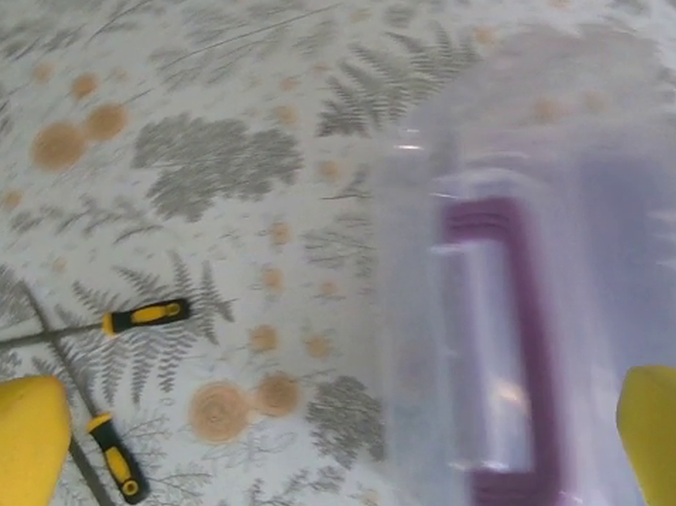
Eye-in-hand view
Operator: How far away from the fingertips is the yellow-black handle at (122, 465) (cm)? A rough figure will do.
Robot: 33 cm.
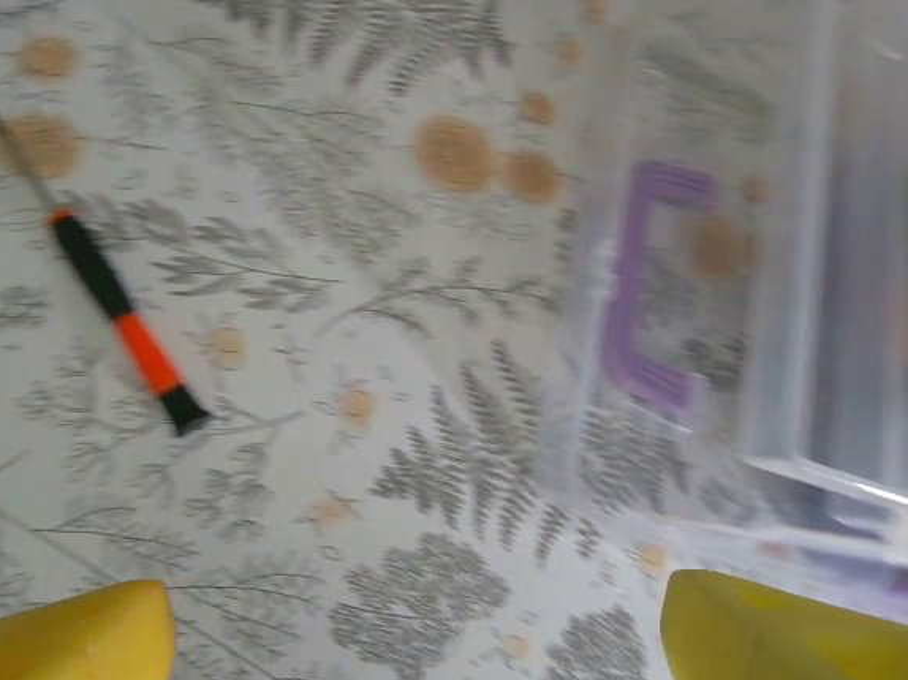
Operator: How far away from the fingertips is the black-and-orange-handled screwdriver at (79, 245) (cm)? A rough figure will do.
Robot: 20 cm.
